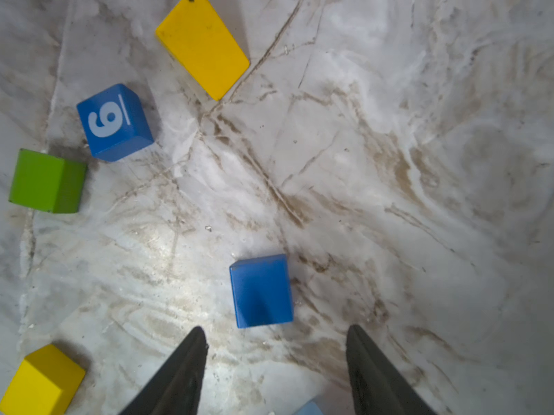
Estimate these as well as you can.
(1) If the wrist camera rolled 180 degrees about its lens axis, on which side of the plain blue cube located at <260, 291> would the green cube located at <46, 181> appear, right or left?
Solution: Right.
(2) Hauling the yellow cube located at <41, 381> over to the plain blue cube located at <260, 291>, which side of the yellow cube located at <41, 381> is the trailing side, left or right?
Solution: Left.
